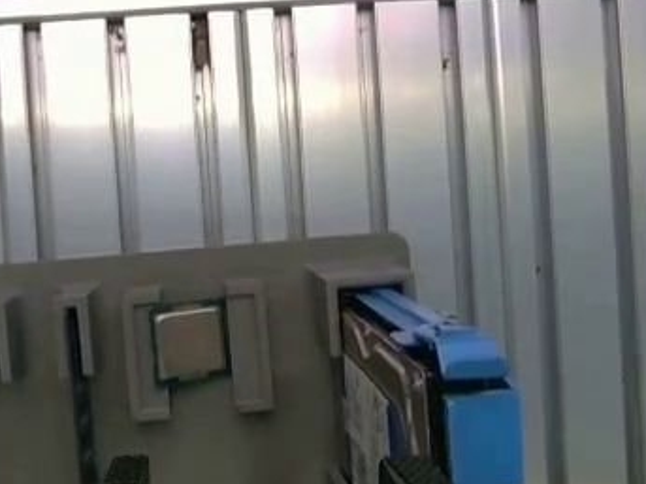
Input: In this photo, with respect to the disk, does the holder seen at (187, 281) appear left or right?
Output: left
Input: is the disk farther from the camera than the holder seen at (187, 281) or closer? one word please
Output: closer
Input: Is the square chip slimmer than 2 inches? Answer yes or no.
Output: yes
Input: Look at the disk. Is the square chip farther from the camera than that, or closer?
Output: farther
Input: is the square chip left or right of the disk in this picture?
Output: left
